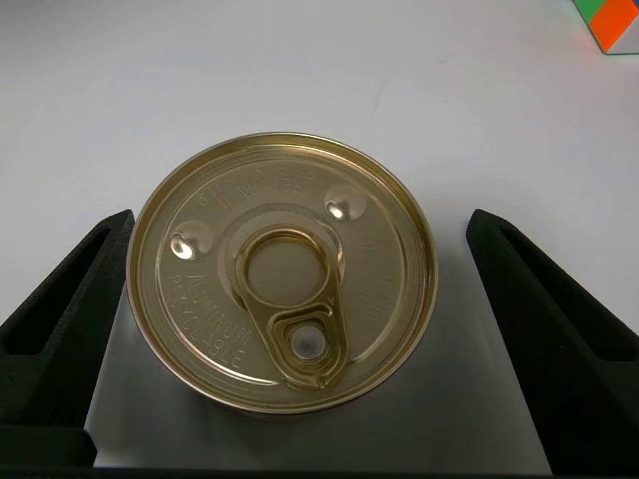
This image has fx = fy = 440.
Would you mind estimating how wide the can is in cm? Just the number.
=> 6.9
